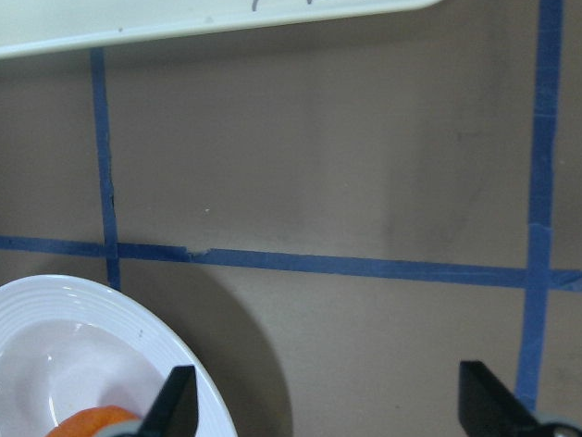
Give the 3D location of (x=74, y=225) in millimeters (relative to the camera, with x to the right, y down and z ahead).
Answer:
(-143, 5, 284)

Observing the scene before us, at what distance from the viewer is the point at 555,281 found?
203 mm

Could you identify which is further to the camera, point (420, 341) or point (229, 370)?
point (229, 370)

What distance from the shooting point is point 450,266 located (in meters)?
0.217

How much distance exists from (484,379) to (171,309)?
0.194 meters

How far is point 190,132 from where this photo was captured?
24.9 cm

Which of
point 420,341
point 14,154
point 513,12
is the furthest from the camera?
point 14,154

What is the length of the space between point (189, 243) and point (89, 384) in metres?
0.126

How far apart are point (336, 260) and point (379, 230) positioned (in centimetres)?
2.9

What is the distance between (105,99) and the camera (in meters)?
0.262

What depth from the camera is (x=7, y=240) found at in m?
0.305

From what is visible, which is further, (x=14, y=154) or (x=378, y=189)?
(x=14, y=154)

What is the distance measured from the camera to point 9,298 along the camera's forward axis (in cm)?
26.7

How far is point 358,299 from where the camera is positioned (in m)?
0.234

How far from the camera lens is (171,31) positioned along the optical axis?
0.776 ft

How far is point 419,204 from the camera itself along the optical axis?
0.216 meters

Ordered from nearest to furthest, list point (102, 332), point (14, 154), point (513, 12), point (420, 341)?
point (513, 12)
point (420, 341)
point (102, 332)
point (14, 154)

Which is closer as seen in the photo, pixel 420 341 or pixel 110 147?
pixel 420 341

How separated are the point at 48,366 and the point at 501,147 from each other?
1.018 feet

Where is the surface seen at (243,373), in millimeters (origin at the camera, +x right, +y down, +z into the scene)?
(-29, 94, 262)

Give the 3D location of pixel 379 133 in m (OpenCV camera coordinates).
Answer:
(0.045, -0.043, 0.217)

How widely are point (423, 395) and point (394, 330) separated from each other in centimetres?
3.9
